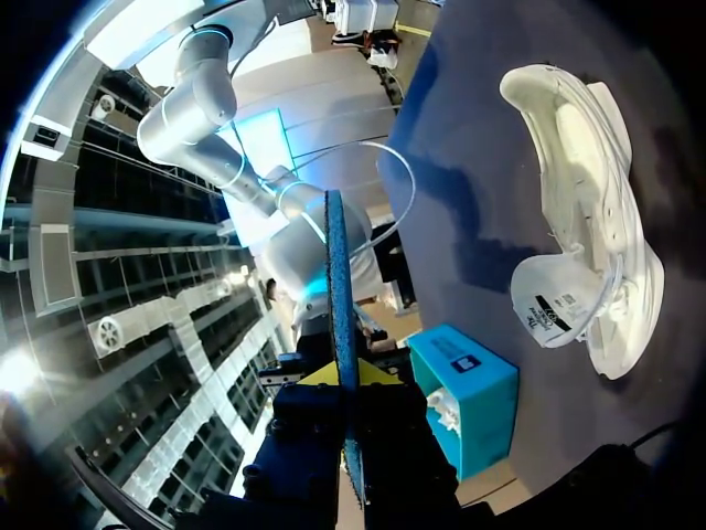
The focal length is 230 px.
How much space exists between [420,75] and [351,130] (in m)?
1.899

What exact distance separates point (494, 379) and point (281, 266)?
42.3 cm

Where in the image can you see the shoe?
(585, 243)

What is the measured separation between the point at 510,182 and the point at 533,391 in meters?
0.359

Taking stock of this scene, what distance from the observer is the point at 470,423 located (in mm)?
326

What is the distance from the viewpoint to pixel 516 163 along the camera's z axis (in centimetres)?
23.6

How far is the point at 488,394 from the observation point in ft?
1.074

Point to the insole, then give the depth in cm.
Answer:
(334, 286), 9.2 cm

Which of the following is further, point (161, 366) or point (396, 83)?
point (161, 366)

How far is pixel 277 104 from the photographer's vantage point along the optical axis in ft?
6.129

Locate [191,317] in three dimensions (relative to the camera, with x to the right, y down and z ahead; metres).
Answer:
(-3.685, 1.084, 4.400)

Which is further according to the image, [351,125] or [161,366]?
[161,366]

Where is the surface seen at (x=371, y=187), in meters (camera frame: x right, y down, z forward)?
(0.192, -0.795, 2.127)

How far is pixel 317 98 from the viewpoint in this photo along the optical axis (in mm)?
1899

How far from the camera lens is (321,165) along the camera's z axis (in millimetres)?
2034

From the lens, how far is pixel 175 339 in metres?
3.743

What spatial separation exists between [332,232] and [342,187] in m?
2.146

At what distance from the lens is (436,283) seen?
27.69 inches

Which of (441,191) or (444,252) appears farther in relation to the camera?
(444,252)
